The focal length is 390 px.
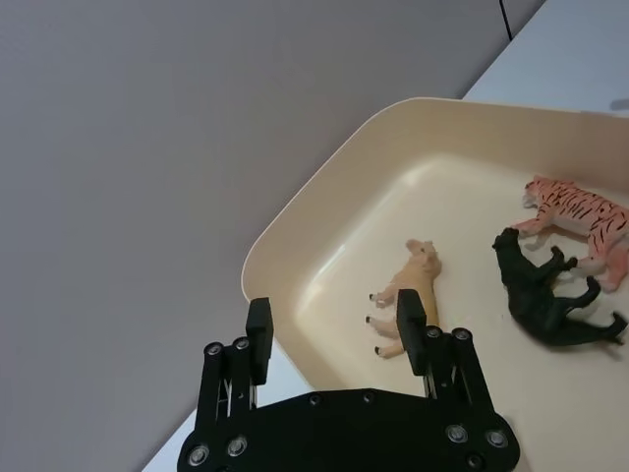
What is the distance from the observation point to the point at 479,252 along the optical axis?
319 mm

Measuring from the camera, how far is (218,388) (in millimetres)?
136

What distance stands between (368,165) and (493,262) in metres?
0.154

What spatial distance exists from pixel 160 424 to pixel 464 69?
0.508m

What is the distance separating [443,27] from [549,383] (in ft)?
1.173

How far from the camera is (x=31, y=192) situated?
260mm

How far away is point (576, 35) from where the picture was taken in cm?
41.7

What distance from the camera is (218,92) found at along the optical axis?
307 mm

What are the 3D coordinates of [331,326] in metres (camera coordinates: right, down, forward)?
(0.014, 0.087, 0.347)

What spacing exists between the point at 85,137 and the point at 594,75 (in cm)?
45.1

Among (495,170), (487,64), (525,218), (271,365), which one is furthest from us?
(487,64)

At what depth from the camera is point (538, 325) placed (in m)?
0.251

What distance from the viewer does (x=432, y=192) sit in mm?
384

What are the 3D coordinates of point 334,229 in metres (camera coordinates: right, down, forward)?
(0.019, 0.000, 0.397)

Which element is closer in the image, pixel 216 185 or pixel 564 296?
pixel 564 296

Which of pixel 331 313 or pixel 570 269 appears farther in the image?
pixel 331 313

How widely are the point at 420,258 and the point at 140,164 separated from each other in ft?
0.778

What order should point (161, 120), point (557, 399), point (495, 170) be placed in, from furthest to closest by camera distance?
point (495, 170)
point (161, 120)
point (557, 399)

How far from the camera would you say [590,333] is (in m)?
0.237

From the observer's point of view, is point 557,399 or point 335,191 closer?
point 557,399

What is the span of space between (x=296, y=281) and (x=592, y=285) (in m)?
0.241

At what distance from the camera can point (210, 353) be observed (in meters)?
0.150

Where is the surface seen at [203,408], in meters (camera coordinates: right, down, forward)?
(-0.038, 0.060, 0.129)
